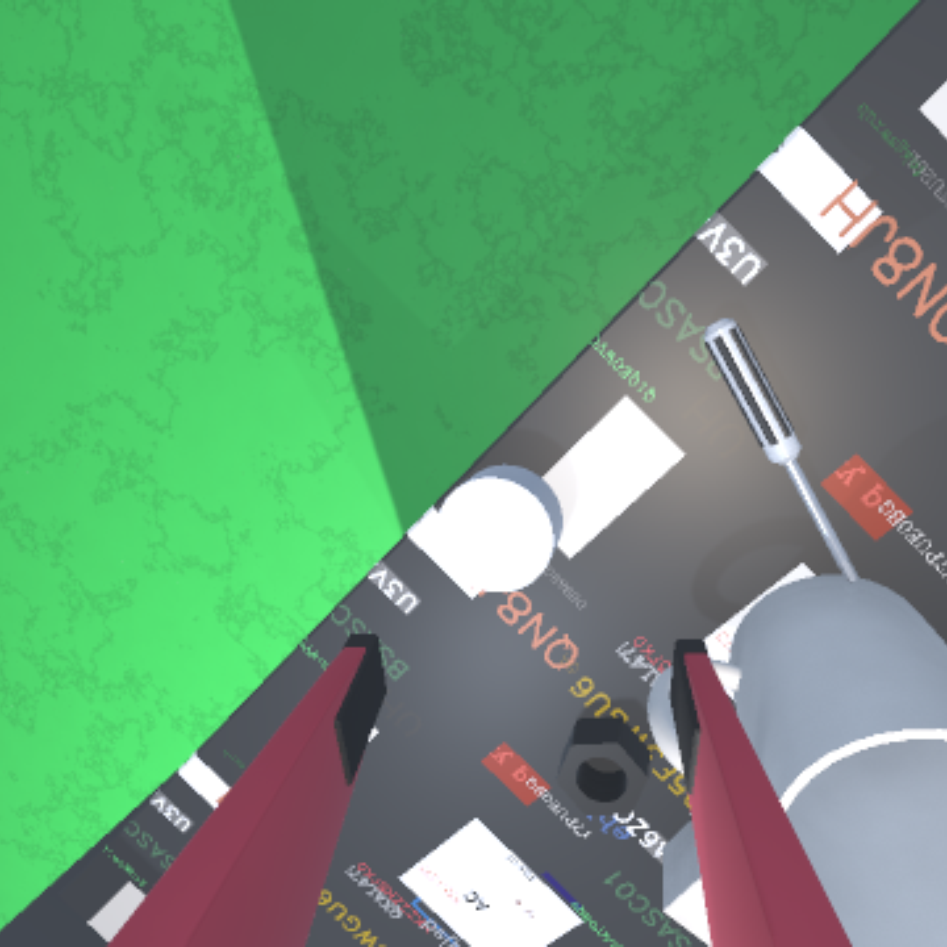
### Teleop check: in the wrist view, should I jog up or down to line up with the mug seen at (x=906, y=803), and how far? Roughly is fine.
Down 123 mm

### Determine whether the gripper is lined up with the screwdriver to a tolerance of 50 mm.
No

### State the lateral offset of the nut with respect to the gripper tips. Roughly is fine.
Right 26 mm

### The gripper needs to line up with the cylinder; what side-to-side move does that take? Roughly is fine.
Left 20 mm

